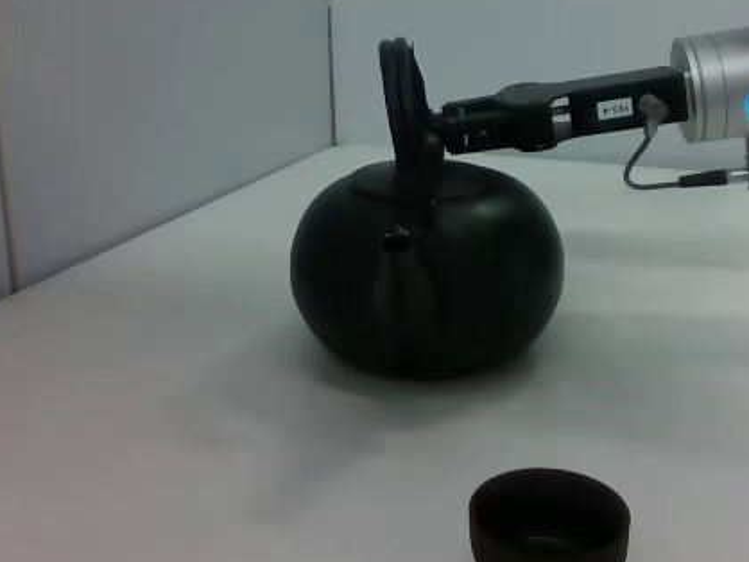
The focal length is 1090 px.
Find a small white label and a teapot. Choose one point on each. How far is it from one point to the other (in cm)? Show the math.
Small white label: at (610, 108), depth ≈ 52.2 cm
Teapot: at (427, 256), depth ≈ 47.4 cm
Difference across the image ≈ 11.3 cm
Depth difference = 52.2 - 47.4 = 4.8 cm
Total distance = sqrt(difference across the image^2 + depth difference^2) = sqrt(11.3^2 + 4.8^2) = 12.3 cm
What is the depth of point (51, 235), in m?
0.67
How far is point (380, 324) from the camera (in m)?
0.48
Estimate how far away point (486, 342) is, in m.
0.49
